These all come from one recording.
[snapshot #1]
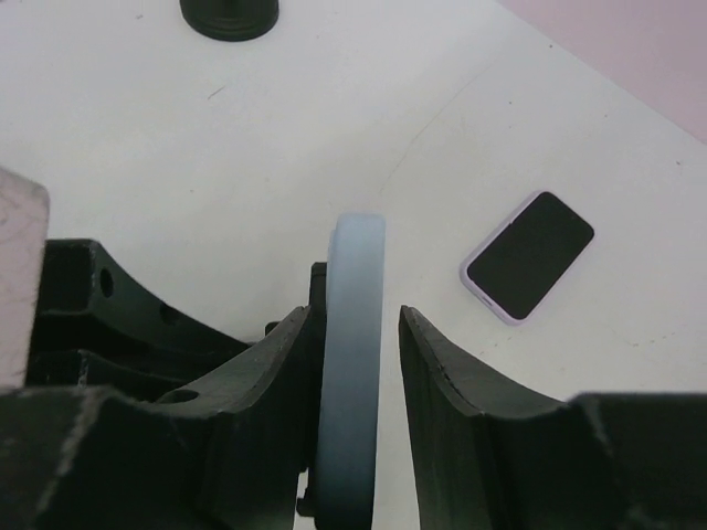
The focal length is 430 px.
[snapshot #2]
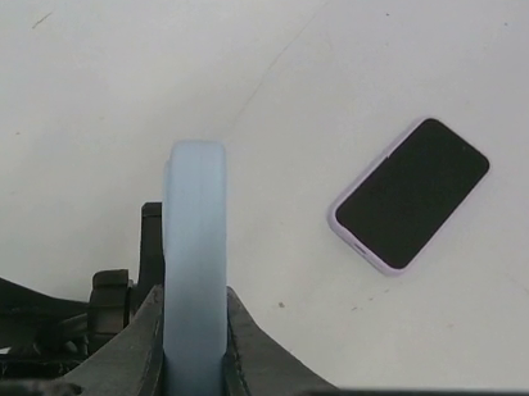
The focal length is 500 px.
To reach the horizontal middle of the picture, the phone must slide left.
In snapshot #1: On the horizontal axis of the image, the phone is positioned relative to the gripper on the right.
